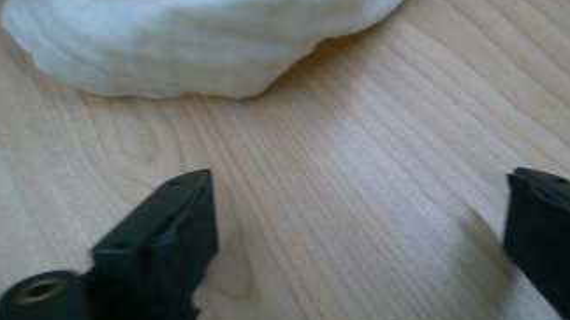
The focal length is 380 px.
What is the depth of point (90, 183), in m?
0.11
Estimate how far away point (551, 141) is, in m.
0.12
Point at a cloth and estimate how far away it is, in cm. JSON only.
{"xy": [219, 30], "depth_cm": 10.1}
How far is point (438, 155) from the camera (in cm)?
11.5
